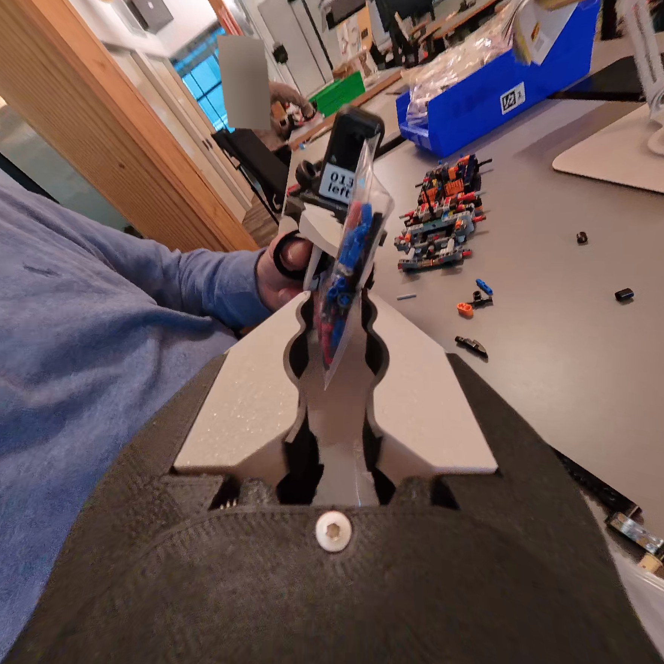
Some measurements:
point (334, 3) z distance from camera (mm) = 1428
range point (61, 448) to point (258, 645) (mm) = 241
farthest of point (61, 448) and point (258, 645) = point (61, 448)
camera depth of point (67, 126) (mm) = 614
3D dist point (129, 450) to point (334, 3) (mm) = 2129
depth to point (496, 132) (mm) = 523
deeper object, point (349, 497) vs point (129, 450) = point (349, 497)
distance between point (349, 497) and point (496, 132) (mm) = 630
